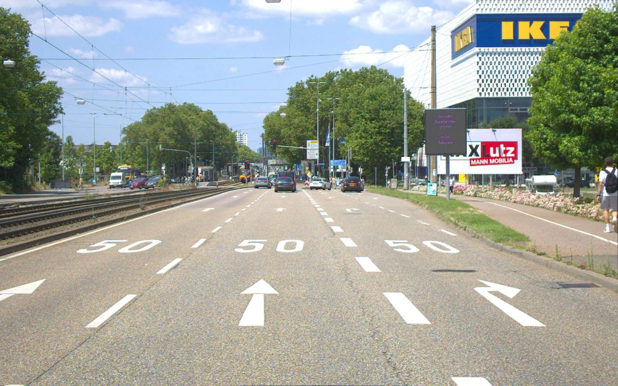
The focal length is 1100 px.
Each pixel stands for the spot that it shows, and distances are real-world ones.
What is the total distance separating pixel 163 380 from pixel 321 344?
2.18 metres

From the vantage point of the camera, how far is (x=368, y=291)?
14.8 m

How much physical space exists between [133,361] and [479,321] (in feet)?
13.8

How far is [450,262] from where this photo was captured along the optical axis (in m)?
19.8

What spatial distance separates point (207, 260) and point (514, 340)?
32.7 ft

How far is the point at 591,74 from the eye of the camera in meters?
37.9

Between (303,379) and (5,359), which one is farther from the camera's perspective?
(5,359)

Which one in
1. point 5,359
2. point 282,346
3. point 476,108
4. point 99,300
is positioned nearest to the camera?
point 5,359

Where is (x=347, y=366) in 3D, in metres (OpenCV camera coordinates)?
(0.34, 1.46, 9.16)

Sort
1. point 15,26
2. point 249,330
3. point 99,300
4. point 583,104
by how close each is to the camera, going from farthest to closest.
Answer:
point 15,26 → point 583,104 → point 99,300 → point 249,330

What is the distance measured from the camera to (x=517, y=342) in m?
10.5

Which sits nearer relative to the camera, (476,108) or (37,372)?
(37,372)

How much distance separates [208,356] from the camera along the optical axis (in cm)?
965

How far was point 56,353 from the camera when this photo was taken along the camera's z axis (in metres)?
9.83

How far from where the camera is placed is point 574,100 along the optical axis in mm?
39601

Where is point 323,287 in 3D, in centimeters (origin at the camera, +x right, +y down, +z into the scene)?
(24, 138, 1551)

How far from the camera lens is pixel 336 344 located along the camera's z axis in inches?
404

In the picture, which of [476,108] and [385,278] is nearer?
[385,278]

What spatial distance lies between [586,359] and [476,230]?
20.8 m

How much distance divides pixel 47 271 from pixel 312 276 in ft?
14.7

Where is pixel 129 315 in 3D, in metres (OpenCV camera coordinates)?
(-1.99, 1.41, 12.41)

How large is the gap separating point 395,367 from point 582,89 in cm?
3136

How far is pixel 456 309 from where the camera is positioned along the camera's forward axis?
13.1m
